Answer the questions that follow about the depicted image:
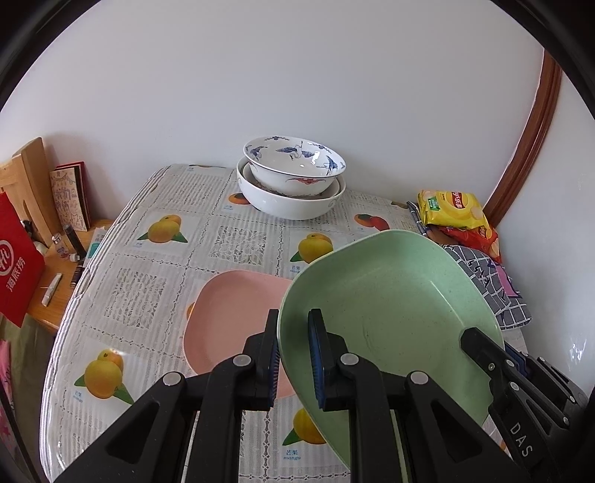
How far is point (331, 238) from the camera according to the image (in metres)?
0.379

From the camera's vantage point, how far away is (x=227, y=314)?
0.251m

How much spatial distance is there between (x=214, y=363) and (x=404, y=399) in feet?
0.663

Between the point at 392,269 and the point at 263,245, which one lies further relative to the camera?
the point at 263,245

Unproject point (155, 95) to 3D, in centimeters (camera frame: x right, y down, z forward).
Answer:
(-30.8, -36.3, 34.0)

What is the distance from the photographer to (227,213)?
0.377 meters

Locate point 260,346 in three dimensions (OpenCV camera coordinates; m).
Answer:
(-0.013, 0.035, 0.087)

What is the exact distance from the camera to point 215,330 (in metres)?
0.235

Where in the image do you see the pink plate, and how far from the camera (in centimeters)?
(231, 316), 25.1 centimeters

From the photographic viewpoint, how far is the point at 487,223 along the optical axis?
0.396 m

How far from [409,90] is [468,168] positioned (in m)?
0.295

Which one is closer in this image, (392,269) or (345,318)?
(345,318)

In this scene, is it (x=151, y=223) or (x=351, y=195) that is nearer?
(x=151, y=223)

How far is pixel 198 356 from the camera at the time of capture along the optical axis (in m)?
0.204

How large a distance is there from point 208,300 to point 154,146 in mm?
433

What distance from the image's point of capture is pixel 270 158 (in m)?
0.426

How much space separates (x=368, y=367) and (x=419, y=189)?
60.4cm

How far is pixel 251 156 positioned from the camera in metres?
0.376

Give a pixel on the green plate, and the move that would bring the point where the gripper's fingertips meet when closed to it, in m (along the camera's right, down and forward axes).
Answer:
(394, 297), offset (0.070, -0.008, 0.016)
